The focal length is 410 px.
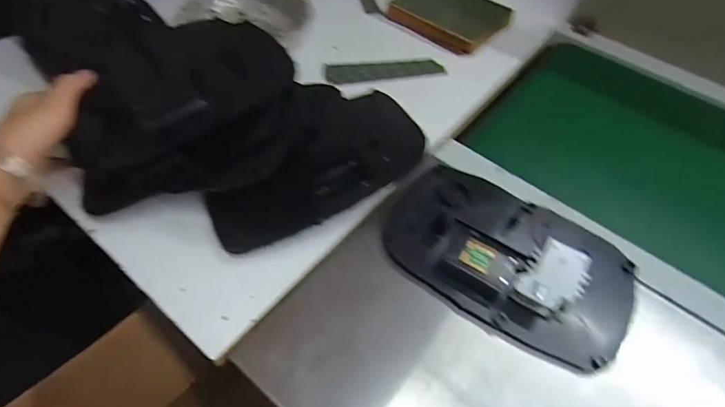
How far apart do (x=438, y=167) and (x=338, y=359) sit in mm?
230

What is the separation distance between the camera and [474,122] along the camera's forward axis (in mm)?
543

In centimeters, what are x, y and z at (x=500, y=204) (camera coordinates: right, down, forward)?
(14.2, 0.1, 42.8)

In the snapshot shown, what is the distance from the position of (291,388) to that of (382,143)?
0.260m

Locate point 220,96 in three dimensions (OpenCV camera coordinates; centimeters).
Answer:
(-13.9, -10.4, 40.2)

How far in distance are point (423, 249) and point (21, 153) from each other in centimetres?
34.7

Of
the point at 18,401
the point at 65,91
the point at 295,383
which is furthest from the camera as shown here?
the point at 18,401

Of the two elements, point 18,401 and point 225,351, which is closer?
point 225,351

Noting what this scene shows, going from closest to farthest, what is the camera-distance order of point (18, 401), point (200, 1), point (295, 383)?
point (295, 383) → point (18, 401) → point (200, 1)

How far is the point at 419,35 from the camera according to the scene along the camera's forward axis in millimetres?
628

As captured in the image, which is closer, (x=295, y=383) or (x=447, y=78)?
(x=295, y=383)

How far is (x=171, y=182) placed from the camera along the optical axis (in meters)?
0.395

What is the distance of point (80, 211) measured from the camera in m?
0.417

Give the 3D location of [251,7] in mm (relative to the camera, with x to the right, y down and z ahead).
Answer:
(-173, -303, 644)

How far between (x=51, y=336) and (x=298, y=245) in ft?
1.886

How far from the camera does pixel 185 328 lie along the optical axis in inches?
13.67

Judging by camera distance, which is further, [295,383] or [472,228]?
[472,228]

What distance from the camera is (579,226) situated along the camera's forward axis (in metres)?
0.421

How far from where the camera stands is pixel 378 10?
0.688 metres

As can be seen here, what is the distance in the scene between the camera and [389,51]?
61.4 cm

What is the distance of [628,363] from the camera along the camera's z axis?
1.329 feet

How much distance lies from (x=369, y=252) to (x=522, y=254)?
14.0 centimetres

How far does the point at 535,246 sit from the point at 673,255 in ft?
1.280
